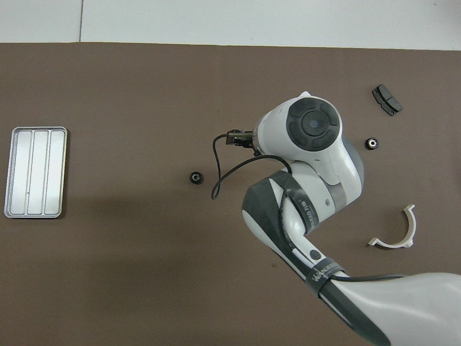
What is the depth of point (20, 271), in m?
0.830
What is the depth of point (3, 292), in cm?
82.2
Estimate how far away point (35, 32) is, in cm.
93.6
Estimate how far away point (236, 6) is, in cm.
95.8
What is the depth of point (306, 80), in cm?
92.4
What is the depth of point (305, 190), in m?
0.453
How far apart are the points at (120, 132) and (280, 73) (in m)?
0.471
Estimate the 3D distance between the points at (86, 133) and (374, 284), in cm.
77.5
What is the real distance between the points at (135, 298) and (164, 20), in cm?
76.3
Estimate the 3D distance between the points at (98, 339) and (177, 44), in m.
0.805
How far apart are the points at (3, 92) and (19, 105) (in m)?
0.064
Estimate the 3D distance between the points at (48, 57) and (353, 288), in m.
0.950
